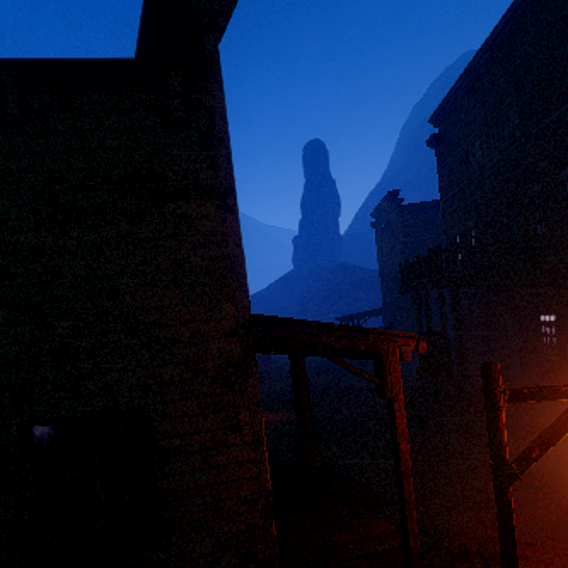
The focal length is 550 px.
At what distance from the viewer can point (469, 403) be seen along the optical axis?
1853cm

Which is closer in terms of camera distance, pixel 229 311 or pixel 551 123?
pixel 229 311

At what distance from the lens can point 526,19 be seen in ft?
62.3

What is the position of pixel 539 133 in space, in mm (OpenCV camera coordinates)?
(7681, -4383, 18490)

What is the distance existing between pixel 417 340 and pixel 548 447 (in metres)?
1.98

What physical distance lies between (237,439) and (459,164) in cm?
2224

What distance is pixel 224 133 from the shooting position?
264 inches

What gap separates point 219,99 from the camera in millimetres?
6737

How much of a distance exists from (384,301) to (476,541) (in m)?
43.0

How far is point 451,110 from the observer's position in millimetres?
26324

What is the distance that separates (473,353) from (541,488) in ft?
48.1

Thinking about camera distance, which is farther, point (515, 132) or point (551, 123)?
point (515, 132)

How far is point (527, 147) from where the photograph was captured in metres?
19.3

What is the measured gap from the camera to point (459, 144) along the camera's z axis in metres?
25.7

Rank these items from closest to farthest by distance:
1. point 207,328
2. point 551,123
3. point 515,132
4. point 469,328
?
point 207,328, point 551,123, point 515,132, point 469,328

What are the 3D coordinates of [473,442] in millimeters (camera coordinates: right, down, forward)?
(5372, 4632, 15860)

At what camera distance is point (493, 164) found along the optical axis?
22150mm

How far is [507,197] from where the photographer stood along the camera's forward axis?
21.1 meters

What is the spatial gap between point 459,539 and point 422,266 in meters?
13.0

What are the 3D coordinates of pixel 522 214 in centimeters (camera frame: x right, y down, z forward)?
(792, -216, 1995)

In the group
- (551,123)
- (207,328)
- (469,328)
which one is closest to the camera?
(207,328)

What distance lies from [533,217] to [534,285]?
2220 millimetres
